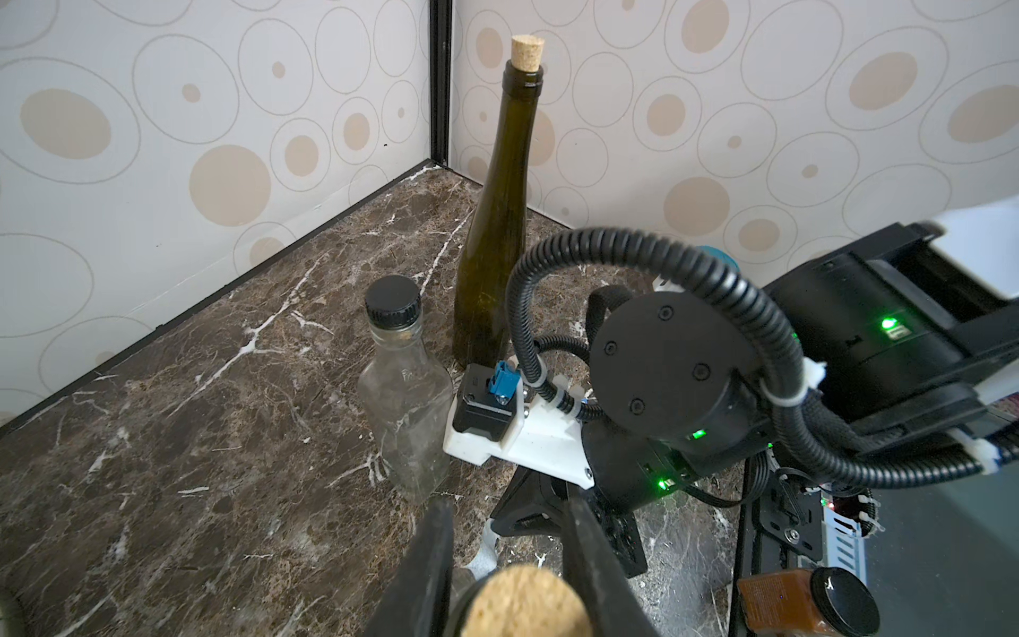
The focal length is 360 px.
A grasp on the black cap @ column 394, row 295 requires a jaw opening of about 2.8 cm.
Between the cork @ column 525, row 602 and the black cap @ column 394, row 295, the more distant from the lens is the black cap.
The distance of the cork @ column 525, row 602 from the bottle @ column 405, row 383 is about 18.0 cm.
